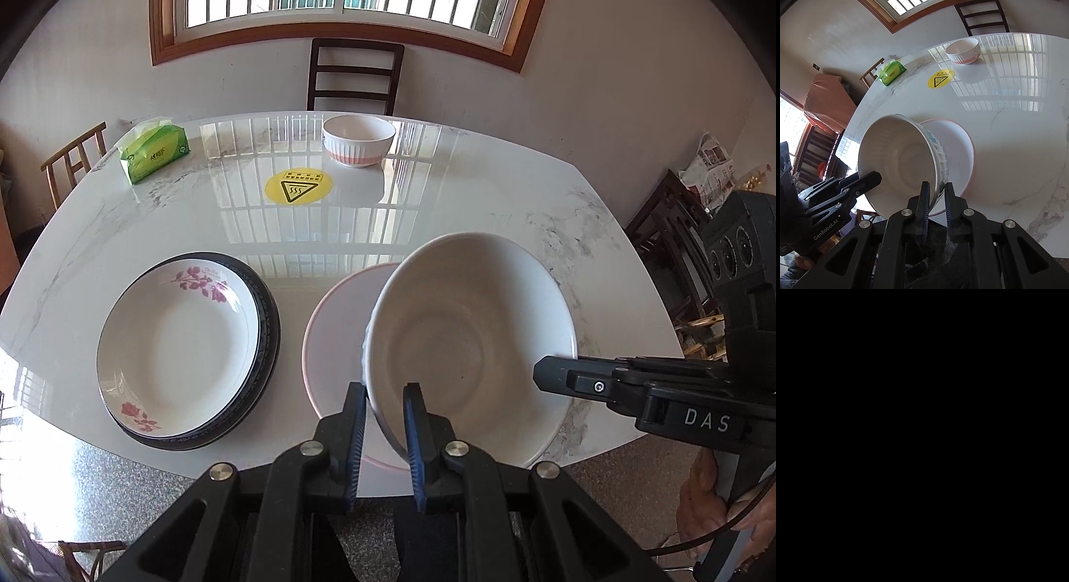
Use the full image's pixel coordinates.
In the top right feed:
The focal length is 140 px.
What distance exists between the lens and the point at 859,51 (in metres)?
1.319

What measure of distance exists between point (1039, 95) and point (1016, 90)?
56mm

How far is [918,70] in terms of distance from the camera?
1.713ft

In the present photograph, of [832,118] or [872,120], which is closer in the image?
[872,120]

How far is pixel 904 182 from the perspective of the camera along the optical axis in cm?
17.7

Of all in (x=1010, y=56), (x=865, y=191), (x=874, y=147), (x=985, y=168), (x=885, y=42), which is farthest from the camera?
(x=885, y=42)

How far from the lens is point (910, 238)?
2.51 inches

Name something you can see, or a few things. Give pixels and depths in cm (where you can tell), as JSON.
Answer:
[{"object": "plate", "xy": [959, 151]}, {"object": "bowl", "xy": [901, 160], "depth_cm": 18.3}]

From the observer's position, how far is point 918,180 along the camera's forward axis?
17.3cm

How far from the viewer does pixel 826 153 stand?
234.9 centimetres

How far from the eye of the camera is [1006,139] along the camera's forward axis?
0.214m

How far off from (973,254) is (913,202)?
58mm

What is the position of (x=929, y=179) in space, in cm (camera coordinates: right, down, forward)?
(0.6, 4.2, 16.5)

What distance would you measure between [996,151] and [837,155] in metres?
0.763

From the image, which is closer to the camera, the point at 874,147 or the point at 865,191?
the point at 865,191

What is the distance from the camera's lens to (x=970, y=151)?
16.8 centimetres

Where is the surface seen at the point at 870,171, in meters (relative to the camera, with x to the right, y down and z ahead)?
(-0.068, 0.034, 0.161)

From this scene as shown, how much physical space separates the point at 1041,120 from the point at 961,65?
12.00 inches
